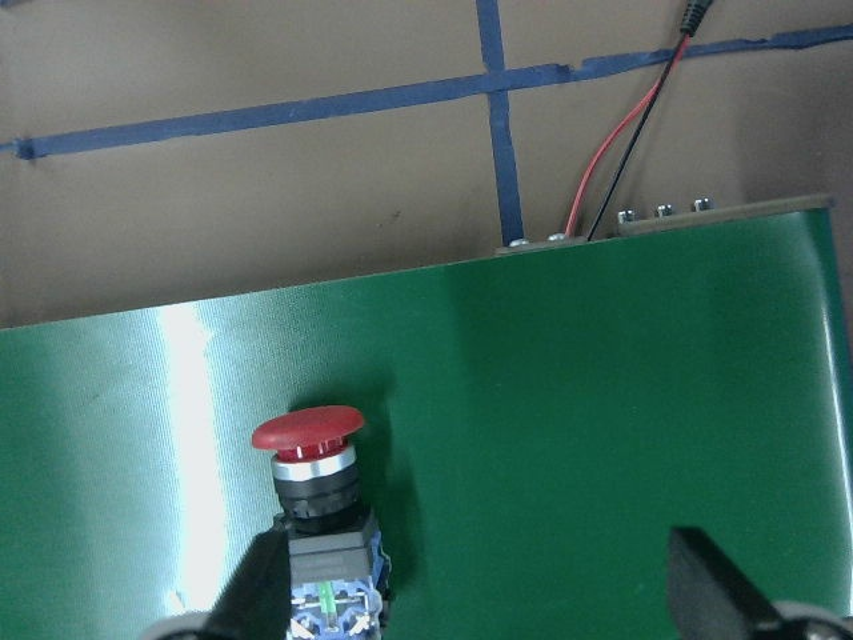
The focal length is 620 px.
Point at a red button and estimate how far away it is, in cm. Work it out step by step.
Position in the image: (309, 434)
Endpoints: (252, 444), (361, 425)
Size in pixels = √((361 − 252)² + (444 − 425)²) = 111 px
Actual size ≈ 3.9 cm
Distance from the camera = focal length × actual size ÷ size in pixels = 620 × 3.9 ÷ 111 = 21.8 cm
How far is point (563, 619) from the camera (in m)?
0.231
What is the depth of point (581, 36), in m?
0.296
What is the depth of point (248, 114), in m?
0.304
